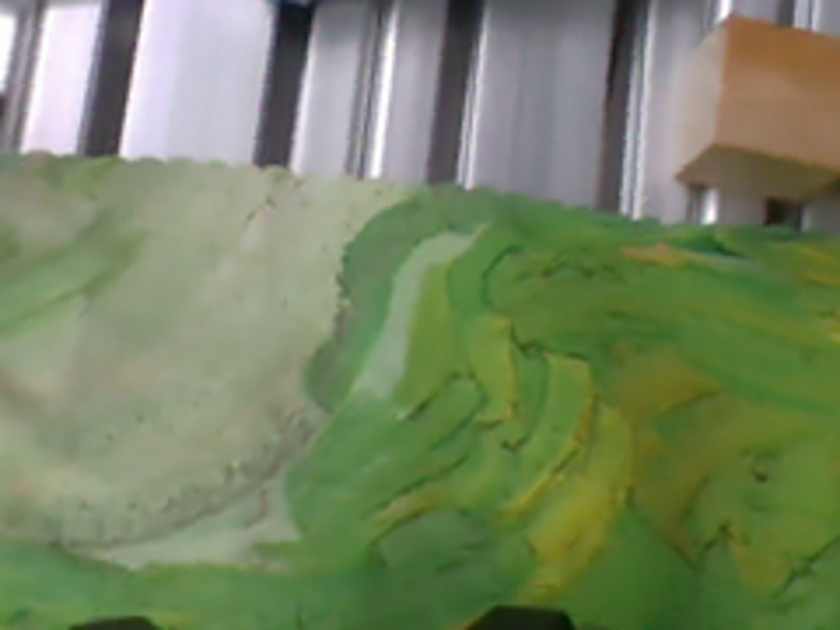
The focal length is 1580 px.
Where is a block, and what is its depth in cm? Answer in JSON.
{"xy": [768, 106], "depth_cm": 34.7}
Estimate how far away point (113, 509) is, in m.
0.338
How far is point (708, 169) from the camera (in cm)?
36.2
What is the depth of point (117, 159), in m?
0.348
